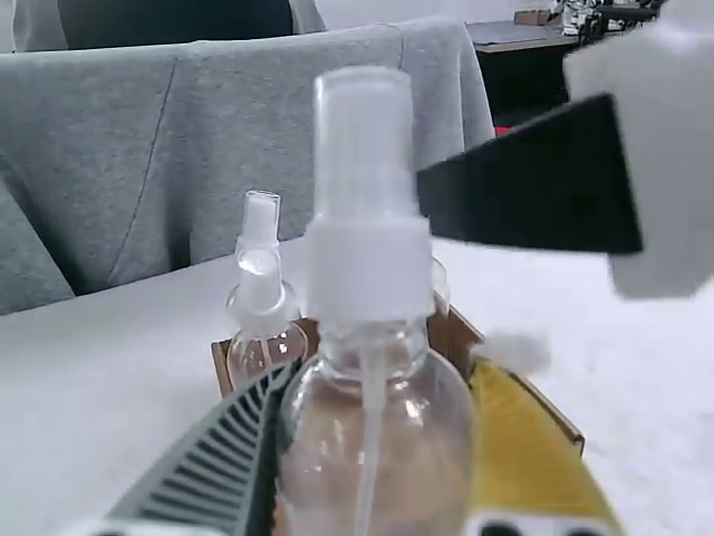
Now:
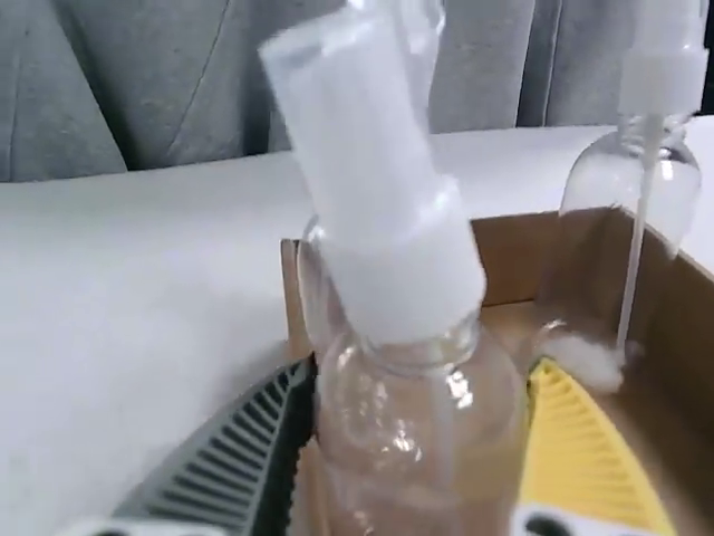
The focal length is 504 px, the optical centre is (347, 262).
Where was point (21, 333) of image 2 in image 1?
[21, 442]
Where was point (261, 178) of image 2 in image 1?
[187, 291]
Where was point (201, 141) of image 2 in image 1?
[136, 267]
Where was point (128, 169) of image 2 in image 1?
[76, 295]
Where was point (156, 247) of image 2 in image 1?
[112, 360]
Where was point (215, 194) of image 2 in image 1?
[153, 310]
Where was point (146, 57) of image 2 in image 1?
[86, 212]
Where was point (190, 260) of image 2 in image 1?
[139, 367]
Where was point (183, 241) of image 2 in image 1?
[132, 352]
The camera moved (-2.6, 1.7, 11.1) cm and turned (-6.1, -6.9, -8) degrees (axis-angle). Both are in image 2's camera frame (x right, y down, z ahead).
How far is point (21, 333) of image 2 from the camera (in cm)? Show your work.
Same point in image 1: (21, 442)
Lens distortion: small
Corrected for the turn = (21, 442) rotated by (6.1, 6.9, 8) degrees = (92, 336)
Shift in x = 92 - 21 = 71 px
Pixels from centre = 92 - 347 = -255 px
Depth = (focal length × move right - pixels from centre × move ahead) / shift = (504 × (-2.6) - (-255) × 11.1) / 71 = (-1310.4 - (-2830.5)) / 71 = 1520.1 / 71 = 21.4 cm
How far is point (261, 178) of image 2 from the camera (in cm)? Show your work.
Same point in image 1: (187, 291)
Lens distortion: small
Corrected for the turn = (187, 291) rotated by (6.1, 6.9, 8) degrees = (253, 220)
Shift in y = 220 - 178 = 42 px
Pixels from centre = 220 - 262 = -42 px
Depth = (focal length × move down - pixels from centre × move ahead) / shift = (504 × 1.7 - (-42) × 11.1) / 42 = (856.8 - (-466.2)) / 42 = 1323 / 42 = 31.5 cm
